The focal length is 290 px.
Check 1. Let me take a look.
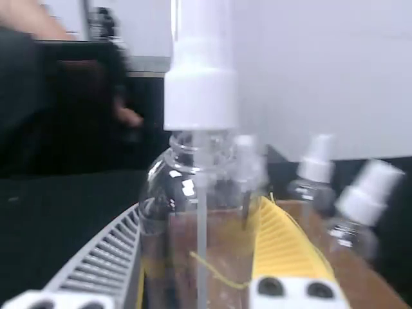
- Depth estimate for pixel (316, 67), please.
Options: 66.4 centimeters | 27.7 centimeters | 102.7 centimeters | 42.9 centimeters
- 102.7 centimeters
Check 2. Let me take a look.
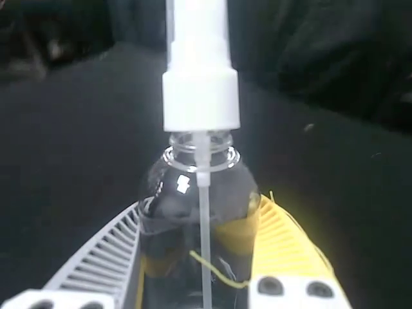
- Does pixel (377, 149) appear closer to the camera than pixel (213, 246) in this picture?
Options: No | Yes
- No
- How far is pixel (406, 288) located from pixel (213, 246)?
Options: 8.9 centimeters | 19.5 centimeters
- 19.5 centimeters
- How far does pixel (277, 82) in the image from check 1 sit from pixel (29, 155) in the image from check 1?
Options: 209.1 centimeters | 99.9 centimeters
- 99.9 centimeters
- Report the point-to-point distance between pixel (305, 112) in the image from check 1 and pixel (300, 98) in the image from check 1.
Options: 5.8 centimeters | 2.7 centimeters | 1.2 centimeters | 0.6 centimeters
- 5.8 centimeters
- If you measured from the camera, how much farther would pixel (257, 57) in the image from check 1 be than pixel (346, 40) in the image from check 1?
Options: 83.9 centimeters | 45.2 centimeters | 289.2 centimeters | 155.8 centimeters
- 45.2 centimeters
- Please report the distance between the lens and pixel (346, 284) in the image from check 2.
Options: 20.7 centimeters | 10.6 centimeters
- 20.7 centimeters
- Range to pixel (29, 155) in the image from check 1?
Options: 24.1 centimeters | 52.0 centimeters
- 52.0 centimeters
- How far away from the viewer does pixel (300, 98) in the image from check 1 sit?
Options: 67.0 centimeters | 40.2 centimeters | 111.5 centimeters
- 111.5 centimeters
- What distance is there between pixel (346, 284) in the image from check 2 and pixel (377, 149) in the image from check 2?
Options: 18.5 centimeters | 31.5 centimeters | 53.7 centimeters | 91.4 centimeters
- 18.5 centimeters
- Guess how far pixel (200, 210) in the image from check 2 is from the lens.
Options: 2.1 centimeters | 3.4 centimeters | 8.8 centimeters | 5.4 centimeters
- 8.8 centimeters
